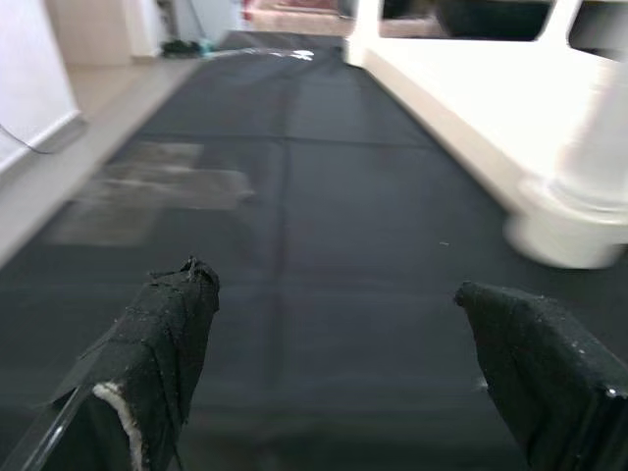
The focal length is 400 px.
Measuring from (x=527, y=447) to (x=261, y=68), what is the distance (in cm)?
63.9

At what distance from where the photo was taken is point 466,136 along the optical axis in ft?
1.288

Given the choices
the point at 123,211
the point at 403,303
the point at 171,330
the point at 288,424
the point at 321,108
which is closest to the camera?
the point at 171,330

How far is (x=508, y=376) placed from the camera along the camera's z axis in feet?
0.268

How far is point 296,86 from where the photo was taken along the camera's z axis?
557mm

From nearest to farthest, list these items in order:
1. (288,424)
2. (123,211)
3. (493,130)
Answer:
(288,424) < (123,211) < (493,130)

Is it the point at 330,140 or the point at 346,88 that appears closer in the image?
the point at 330,140

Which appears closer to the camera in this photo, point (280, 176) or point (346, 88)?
point (280, 176)

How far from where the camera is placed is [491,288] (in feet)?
0.304

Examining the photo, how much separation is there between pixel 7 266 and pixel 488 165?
0.377 metres

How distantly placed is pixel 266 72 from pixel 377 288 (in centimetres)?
47.0

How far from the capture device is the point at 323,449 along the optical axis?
0.174 metres

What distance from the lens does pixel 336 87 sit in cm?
56.5

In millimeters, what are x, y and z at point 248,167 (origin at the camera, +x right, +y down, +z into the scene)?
(-63, -63, 367)

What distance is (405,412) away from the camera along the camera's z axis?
18.7cm

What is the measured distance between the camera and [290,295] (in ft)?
0.789

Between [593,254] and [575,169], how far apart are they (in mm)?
58

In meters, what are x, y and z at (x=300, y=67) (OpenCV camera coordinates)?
(-0.026, -0.273, 0.642)

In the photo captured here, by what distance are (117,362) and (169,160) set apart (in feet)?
1.103

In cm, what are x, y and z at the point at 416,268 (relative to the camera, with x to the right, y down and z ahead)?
(6.7, 2.2, 26.7)

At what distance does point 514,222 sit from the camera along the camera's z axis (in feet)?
1.037

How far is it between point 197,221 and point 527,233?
24.3cm
